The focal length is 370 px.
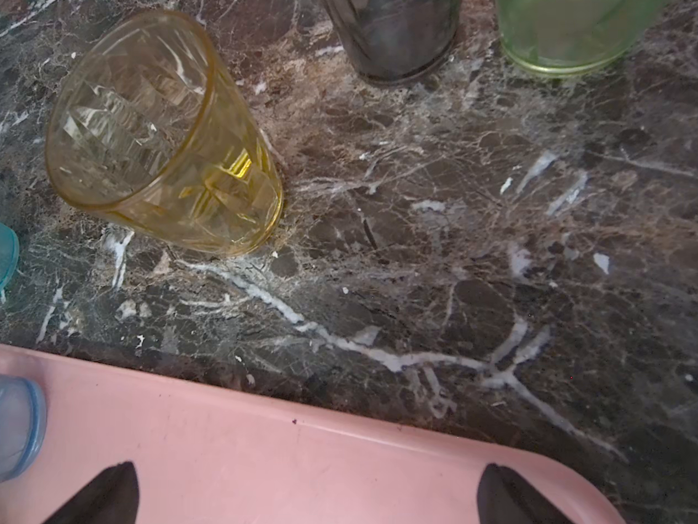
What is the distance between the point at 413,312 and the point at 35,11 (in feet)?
1.54

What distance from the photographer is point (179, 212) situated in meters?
0.14

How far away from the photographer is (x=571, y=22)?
164mm

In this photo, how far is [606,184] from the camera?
178 mm

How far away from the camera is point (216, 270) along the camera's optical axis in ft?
0.70

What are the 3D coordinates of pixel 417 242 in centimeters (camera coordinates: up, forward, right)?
(0.8, 19.1, 3.3)

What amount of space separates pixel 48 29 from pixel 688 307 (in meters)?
0.51

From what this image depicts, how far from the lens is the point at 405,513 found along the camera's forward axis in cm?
15.6

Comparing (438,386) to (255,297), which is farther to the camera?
(255,297)

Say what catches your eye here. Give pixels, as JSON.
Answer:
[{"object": "smoky grey glass", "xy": [393, 6]}]

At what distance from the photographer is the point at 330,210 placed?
0.21m

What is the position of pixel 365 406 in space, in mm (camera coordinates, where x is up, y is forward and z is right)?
(-64, 175, 6)

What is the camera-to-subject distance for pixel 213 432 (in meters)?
0.18

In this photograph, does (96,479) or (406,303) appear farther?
(406,303)

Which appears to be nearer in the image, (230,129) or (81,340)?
(230,129)

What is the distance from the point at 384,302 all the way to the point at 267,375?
0.07m

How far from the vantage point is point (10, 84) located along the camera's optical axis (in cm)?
33.1

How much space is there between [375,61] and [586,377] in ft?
0.55
